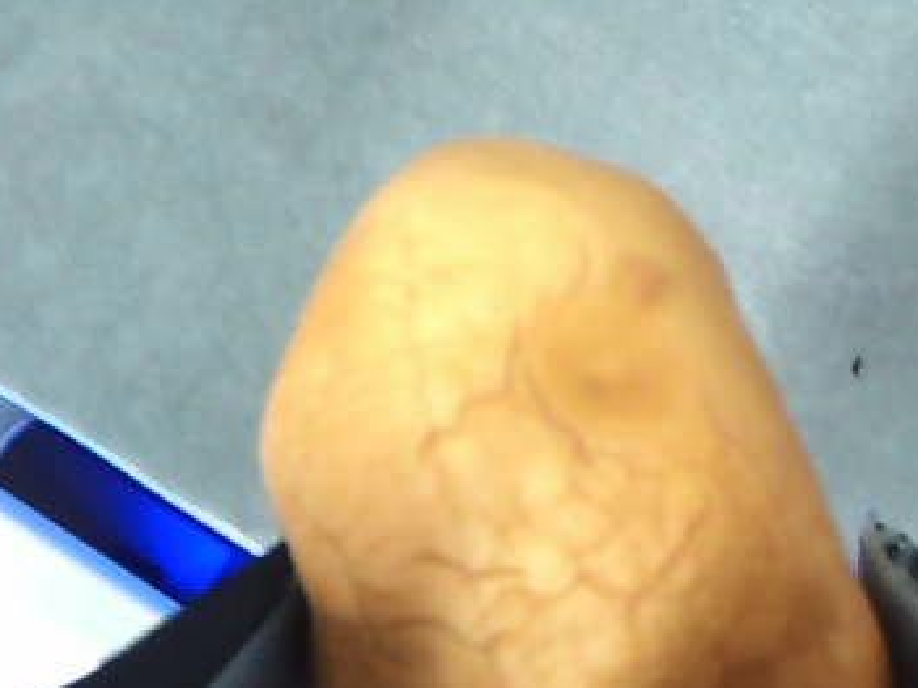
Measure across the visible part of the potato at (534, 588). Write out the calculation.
True size ≈ 4.7 cm
Endpoints: (320, 677), (813, 473)
Size in the image = √((813 − 320)² + (677 − 473)²) = 534 px
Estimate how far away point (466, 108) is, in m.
0.346
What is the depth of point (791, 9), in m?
0.356
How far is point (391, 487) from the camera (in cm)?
9.6
